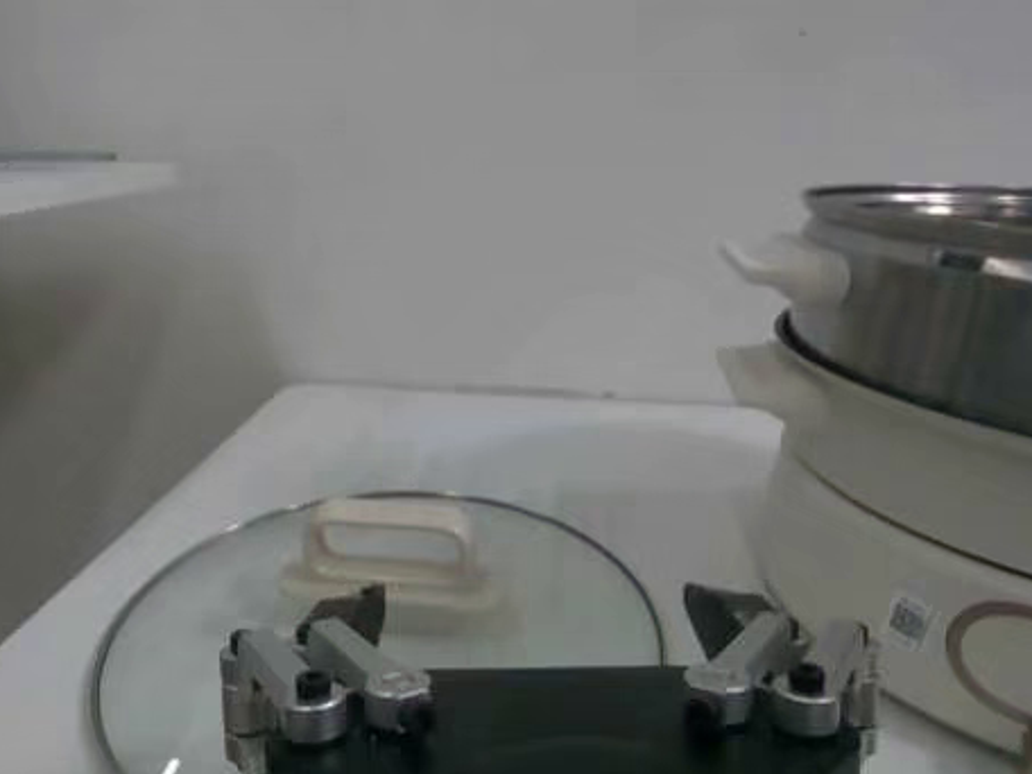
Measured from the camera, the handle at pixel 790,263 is 34.1 cm away.
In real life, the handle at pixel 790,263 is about 5.3 cm long.
